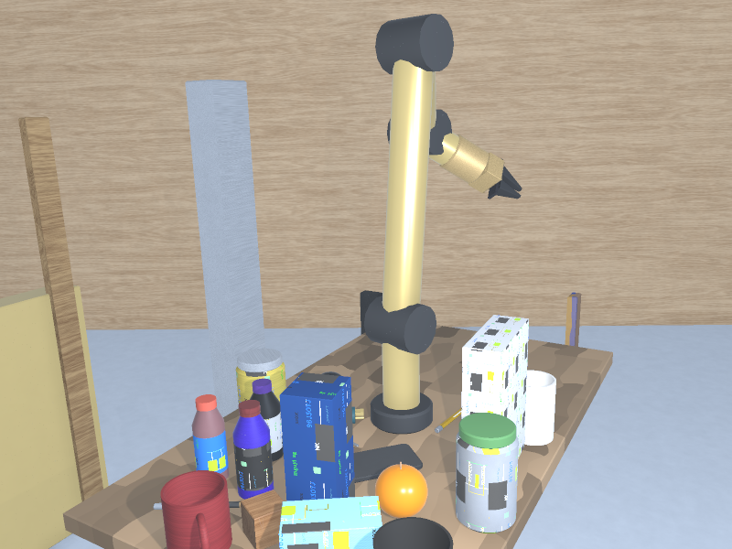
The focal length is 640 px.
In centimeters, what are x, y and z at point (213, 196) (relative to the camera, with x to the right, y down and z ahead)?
(-47.7, -24.5, 199.9)

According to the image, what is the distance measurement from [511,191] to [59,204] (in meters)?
1.54

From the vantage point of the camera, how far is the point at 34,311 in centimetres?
207.3

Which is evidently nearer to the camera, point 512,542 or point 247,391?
point 512,542

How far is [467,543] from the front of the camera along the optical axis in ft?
2.64

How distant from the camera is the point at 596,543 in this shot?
2156mm

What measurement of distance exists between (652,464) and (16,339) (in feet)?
7.99

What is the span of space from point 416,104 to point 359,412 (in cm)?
52.6

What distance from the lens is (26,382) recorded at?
2074 mm

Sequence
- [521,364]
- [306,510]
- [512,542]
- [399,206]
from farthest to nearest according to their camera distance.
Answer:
[399,206] > [521,364] > [512,542] > [306,510]

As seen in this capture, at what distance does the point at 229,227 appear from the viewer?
6.644 feet

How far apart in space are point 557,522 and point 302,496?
5.661 ft

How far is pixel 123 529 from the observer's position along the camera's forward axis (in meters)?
0.85

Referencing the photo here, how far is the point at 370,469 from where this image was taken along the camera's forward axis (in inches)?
37.74

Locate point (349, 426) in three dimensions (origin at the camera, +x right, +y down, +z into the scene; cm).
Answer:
(-2.3, 20.6, 86.4)

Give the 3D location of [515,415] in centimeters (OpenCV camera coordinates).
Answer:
(22.2, 21.0, 94.6)

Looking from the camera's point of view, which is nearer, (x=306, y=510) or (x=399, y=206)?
(x=306, y=510)

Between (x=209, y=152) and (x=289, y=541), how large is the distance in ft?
4.82

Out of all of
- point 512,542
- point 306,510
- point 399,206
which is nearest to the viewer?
point 306,510

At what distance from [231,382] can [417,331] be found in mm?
1257

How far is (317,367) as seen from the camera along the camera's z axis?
4.500 feet

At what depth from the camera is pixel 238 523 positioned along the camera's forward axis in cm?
85.5
